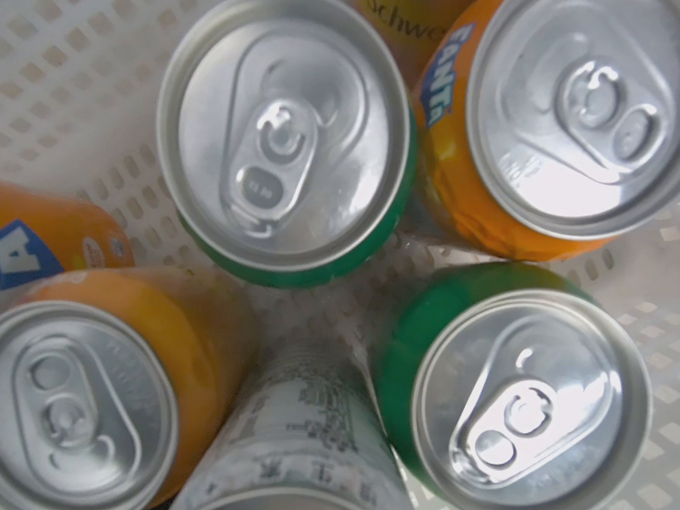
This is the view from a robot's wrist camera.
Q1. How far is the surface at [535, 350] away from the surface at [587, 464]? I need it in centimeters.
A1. 2.9 centimeters

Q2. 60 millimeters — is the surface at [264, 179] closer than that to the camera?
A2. No

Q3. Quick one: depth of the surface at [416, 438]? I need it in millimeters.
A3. 94 millimeters

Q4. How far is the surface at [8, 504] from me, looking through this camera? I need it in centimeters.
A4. 8.5 centimeters

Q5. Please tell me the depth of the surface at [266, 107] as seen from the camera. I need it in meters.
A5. 0.084 meters

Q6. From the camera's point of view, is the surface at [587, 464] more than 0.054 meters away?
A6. Yes

